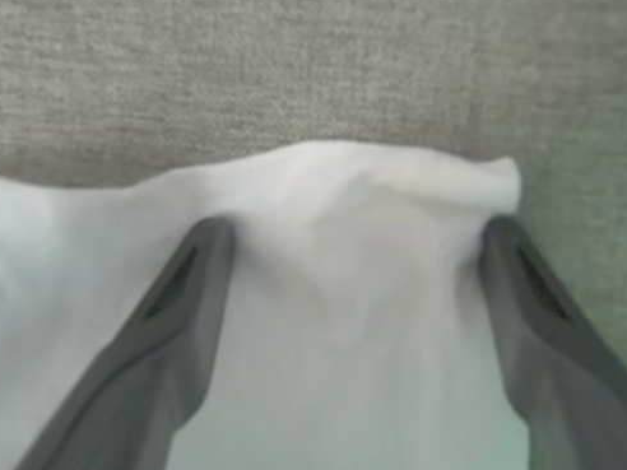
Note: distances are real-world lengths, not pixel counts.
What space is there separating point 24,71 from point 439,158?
0.069 metres

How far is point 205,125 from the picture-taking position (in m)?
0.099

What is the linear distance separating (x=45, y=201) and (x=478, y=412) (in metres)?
0.079

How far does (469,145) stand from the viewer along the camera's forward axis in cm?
9.1

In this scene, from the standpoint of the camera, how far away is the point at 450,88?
9.0 cm

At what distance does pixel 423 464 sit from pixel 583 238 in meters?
0.044

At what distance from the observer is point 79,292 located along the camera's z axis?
10.6cm

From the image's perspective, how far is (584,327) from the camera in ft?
0.261

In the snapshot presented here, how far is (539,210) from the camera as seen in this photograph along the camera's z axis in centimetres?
9.1

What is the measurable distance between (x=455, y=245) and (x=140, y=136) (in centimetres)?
5.3

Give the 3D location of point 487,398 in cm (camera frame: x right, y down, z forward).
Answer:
(2.8, 2.6, 9.8)

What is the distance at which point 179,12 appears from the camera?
0.314ft

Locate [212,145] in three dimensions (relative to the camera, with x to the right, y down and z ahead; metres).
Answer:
(-0.016, -0.014, 0.099)

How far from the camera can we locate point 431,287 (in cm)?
9.7

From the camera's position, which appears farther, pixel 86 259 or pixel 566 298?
pixel 86 259

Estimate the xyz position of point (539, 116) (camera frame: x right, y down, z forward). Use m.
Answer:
(0.033, -0.017, 0.089)

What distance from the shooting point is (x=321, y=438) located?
10.5 cm

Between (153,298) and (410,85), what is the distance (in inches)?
1.91
